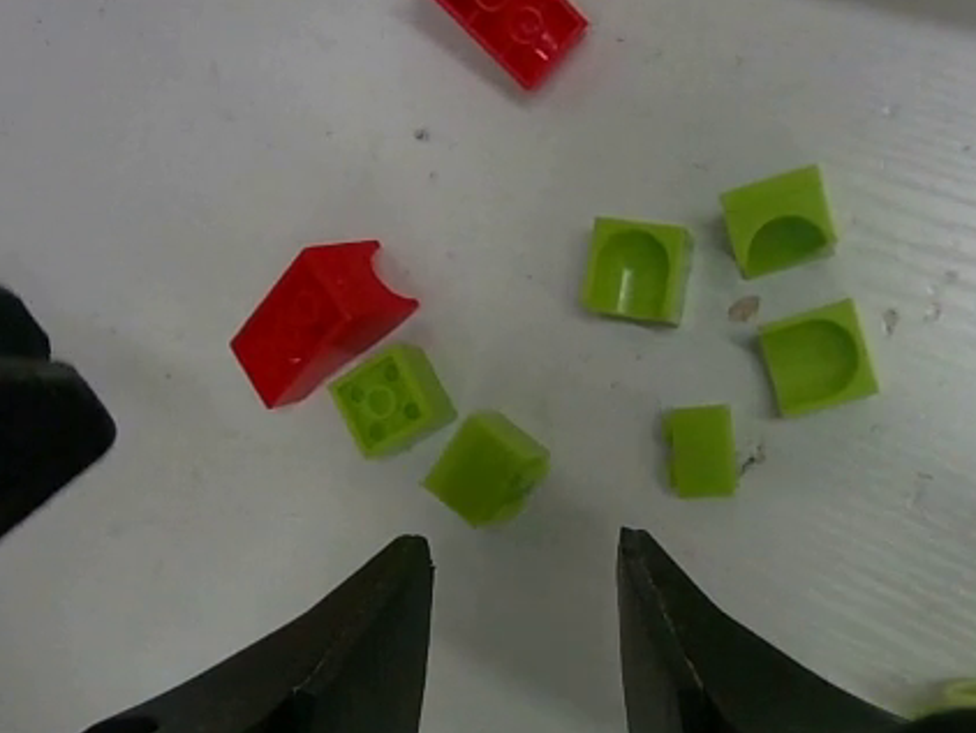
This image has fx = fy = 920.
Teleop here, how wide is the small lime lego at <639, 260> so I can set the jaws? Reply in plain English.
About 1.7 cm, judging by the image.
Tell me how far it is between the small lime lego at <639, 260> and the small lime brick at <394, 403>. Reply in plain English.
I get 5.1 cm.
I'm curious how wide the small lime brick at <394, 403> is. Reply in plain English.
Best guess: 1.9 cm.
